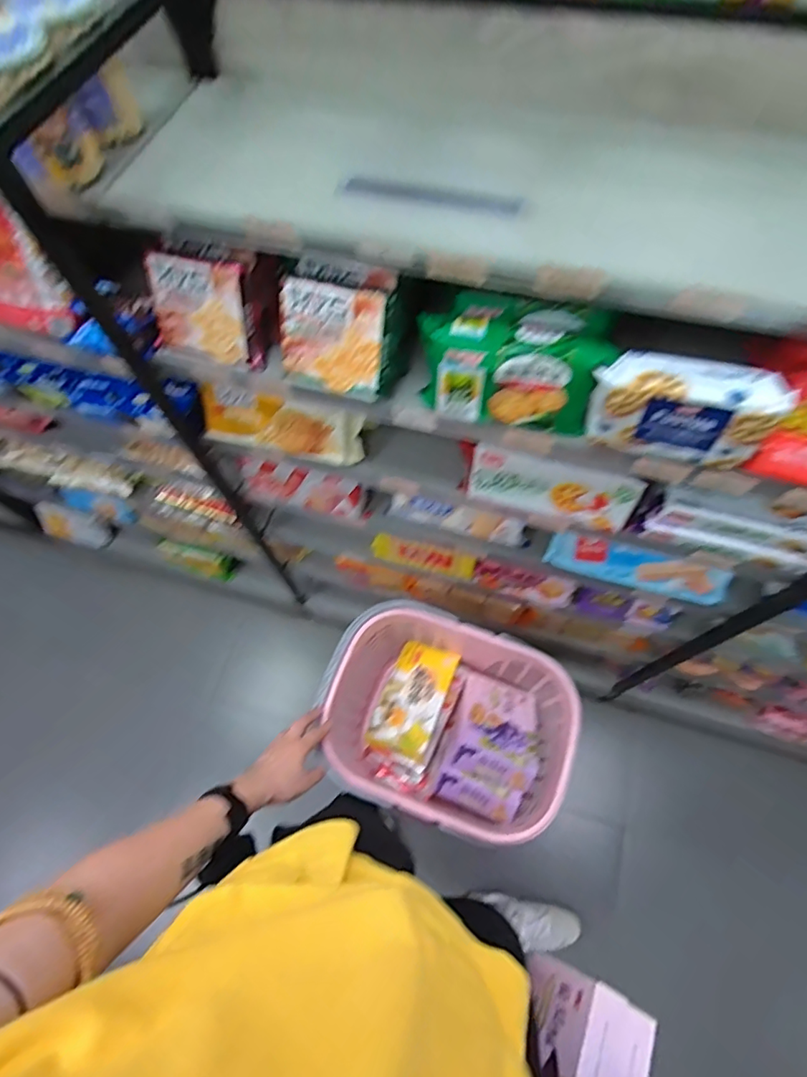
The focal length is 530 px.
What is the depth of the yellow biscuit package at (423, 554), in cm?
106.9
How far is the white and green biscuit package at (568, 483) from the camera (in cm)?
72.1
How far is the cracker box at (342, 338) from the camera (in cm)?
61.2
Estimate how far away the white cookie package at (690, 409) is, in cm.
53.6
